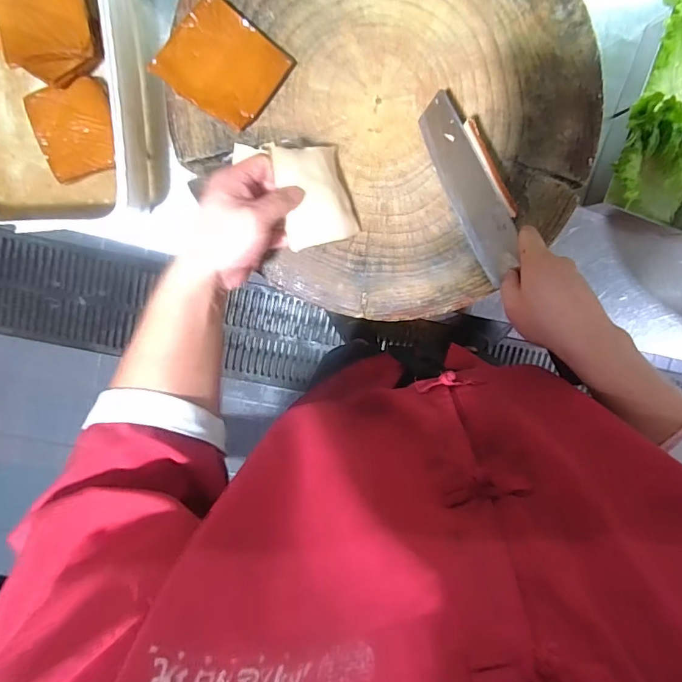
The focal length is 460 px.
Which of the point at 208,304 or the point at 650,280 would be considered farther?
the point at 650,280

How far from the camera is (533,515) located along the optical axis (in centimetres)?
25.7

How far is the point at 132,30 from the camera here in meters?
0.55

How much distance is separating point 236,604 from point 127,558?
0.09 metres

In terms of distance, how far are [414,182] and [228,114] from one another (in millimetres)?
206

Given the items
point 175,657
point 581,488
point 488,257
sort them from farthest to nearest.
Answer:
1. point 488,257
2. point 581,488
3. point 175,657

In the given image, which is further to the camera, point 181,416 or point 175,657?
point 181,416

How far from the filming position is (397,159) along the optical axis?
1.633ft

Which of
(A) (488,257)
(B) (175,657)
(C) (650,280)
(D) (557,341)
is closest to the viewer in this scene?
(B) (175,657)

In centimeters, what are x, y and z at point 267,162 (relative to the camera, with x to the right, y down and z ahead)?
(-6.1, -16.7, 42.9)

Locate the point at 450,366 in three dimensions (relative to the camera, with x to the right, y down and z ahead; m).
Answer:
(0.123, 0.025, 0.482)

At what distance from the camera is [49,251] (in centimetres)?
149.1

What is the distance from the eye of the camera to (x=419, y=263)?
1.671ft

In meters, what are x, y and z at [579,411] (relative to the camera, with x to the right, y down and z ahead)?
(0.184, 0.053, 0.327)

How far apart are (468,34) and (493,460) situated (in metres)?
0.45

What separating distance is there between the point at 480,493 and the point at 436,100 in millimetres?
368

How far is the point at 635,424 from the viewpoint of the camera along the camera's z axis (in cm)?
34.2

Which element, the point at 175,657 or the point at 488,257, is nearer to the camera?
the point at 175,657

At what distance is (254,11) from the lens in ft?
1.54

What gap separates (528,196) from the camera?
479mm

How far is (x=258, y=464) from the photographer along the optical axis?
35.8 cm

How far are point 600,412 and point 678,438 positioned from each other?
0.07m

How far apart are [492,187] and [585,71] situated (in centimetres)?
19.3
